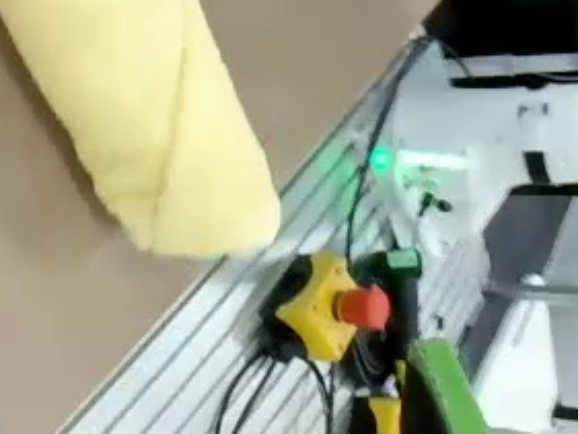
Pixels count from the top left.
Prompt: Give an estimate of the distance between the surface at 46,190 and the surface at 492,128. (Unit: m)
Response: 0.588 m

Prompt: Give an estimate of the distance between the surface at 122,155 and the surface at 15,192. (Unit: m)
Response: 0.055 m

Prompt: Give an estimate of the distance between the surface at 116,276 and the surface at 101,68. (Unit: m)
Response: 0.122 m

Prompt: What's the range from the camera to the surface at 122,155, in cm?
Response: 32.4 cm

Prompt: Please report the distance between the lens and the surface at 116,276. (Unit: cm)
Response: 37.9 cm

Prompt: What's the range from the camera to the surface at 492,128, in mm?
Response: 812 mm

